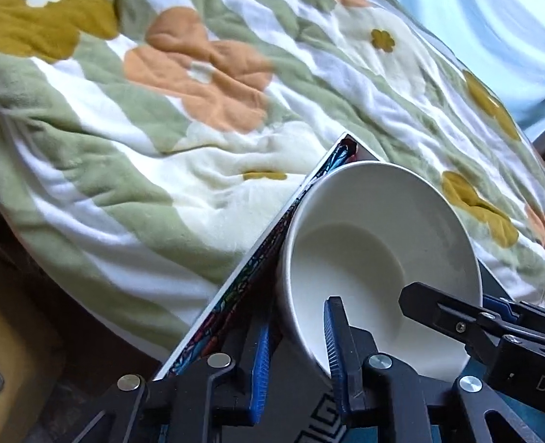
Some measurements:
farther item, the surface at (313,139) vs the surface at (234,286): The surface at (313,139)
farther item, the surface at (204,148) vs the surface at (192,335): The surface at (204,148)
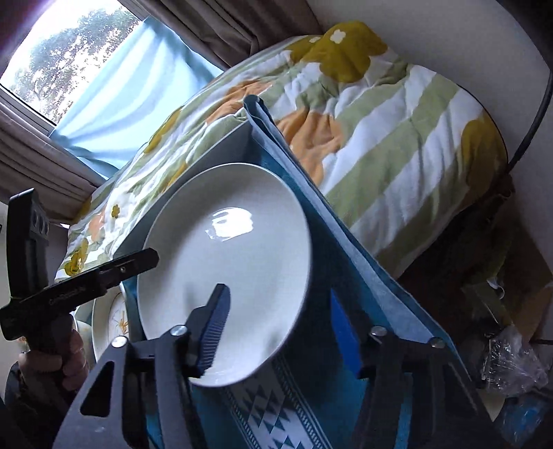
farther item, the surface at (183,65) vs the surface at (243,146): The surface at (183,65)
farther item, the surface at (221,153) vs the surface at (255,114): The surface at (221,153)
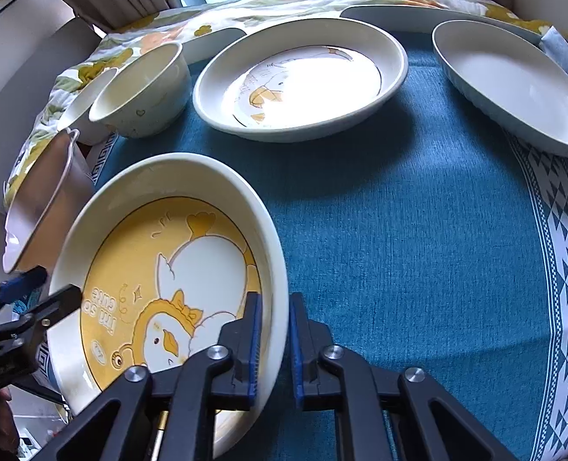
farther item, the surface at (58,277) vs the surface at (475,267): The surface at (58,277)
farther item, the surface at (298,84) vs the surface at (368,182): The surface at (298,84)
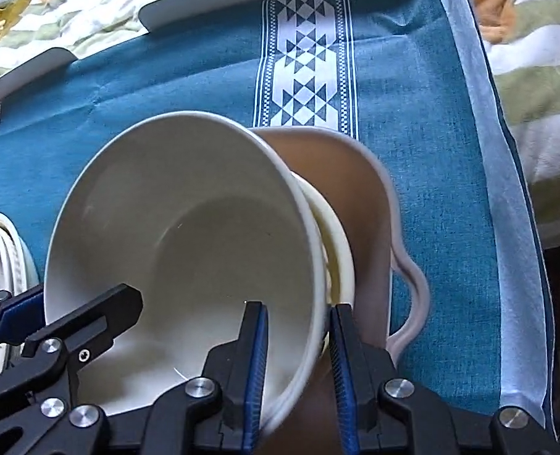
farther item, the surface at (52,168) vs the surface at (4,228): The surface at (52,168)
